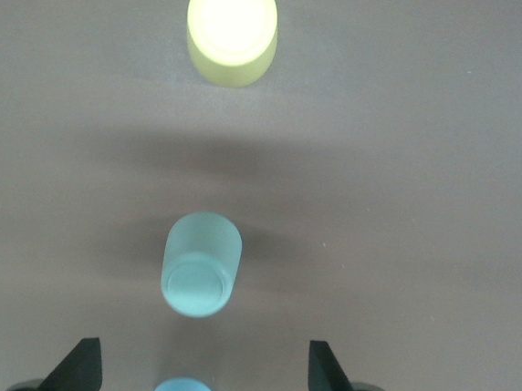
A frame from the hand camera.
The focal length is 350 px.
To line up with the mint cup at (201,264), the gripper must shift left.
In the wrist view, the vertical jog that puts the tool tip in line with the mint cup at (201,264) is 1.4 cm up.
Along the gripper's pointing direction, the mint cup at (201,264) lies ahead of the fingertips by 10.6 cm.
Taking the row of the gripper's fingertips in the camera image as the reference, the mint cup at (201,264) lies above it.
